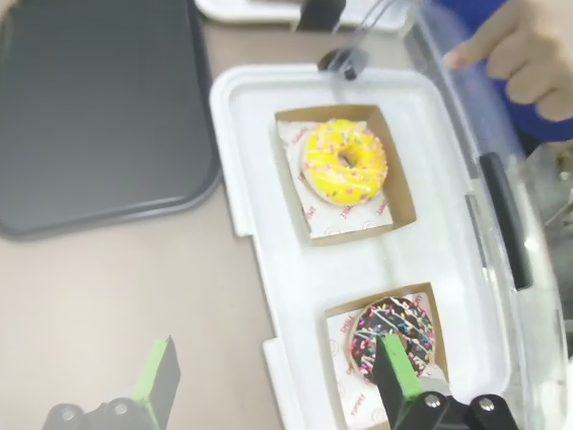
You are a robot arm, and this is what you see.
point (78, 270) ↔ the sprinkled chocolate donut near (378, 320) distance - 0.289 m
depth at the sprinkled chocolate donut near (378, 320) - 0.333 m
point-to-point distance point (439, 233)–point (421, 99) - 0.189 m
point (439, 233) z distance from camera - 0.425 m
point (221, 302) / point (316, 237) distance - 0.114 m
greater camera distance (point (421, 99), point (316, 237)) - point (421, 99)
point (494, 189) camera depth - 0.213 m
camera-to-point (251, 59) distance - 0.406 m
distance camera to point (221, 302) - 0.335 m
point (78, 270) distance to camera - 0.302 m
